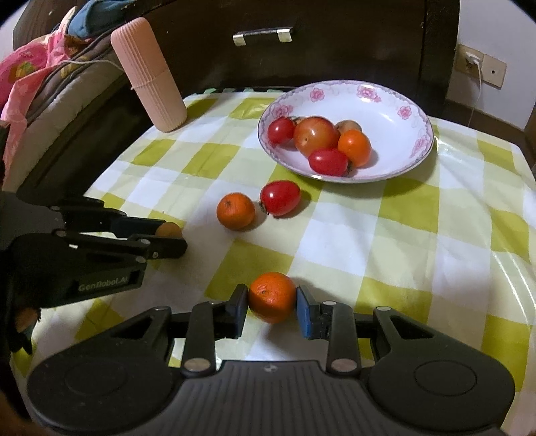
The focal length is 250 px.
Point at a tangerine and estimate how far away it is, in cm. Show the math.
Location: (272, 296)
Edge pixels: (272, 272), (272, 323)
Apparent span = 323 - 272 = 51 px
Real span ≈ 3.1 cm
Depth = focal length · real span / apparent span = 250 · 3.1 / 51 = 15.2 cm
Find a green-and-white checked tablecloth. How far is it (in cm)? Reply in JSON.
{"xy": [402, 241], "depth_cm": 18.4}
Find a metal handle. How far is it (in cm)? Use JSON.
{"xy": [263, 35], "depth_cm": 27.8}
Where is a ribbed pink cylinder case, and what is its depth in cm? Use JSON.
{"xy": [149, 75], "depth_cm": 26.4}
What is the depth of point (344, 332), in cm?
7.5
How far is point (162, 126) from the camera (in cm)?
34.0
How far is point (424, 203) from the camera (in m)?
0.197
